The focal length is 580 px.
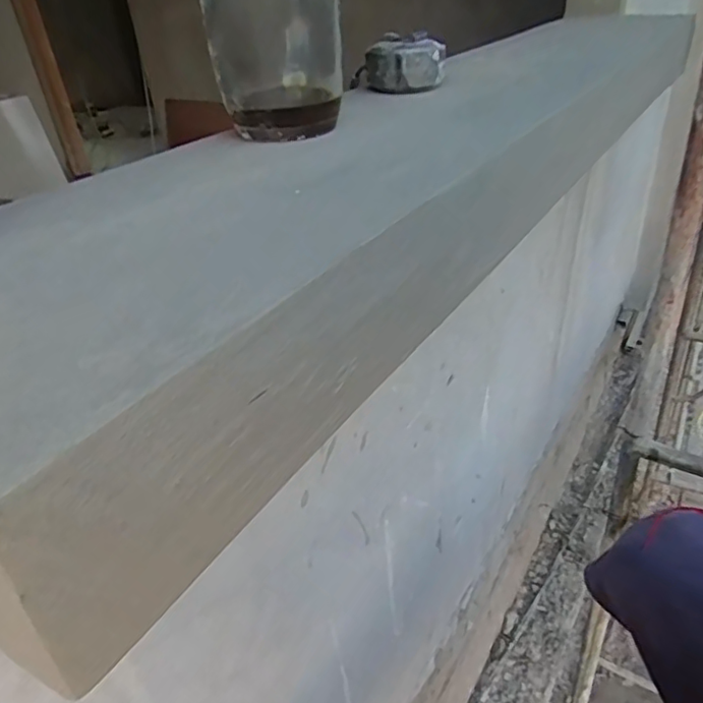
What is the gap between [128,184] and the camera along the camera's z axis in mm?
304

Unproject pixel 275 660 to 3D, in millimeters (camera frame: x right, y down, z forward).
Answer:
(-62, 251, 466)

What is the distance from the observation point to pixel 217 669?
393 millimetres

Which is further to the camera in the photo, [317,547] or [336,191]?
[317,547]

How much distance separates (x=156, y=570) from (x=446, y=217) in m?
0.203

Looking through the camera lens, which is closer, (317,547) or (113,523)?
(113,523)

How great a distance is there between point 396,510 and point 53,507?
49.3cm

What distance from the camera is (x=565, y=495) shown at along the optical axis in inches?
60.65

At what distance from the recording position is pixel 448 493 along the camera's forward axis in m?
0.739

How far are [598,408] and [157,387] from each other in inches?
74.33

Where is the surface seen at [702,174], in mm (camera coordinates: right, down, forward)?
(549, -276, 890)

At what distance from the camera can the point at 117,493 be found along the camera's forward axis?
0.151 meters

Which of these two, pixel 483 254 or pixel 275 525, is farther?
pixel 275 525

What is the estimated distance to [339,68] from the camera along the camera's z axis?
1.208 feet

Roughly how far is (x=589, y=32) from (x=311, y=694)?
0.914m

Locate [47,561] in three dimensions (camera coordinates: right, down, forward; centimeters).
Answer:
(-7.1, 4.9, 13.8)

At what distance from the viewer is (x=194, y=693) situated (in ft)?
1.239

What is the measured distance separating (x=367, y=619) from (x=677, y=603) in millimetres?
303

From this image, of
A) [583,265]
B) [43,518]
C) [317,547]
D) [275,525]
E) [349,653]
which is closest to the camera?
[43,518]

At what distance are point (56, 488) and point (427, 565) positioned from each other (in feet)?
2.207

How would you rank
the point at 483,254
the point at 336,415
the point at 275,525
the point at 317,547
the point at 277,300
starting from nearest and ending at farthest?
the point at 277,300 < the point at 336,415 < the point at 483,254 < the point at 275,525 < the point at 317,547

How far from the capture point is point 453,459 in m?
0.720

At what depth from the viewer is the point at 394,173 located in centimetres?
29.5
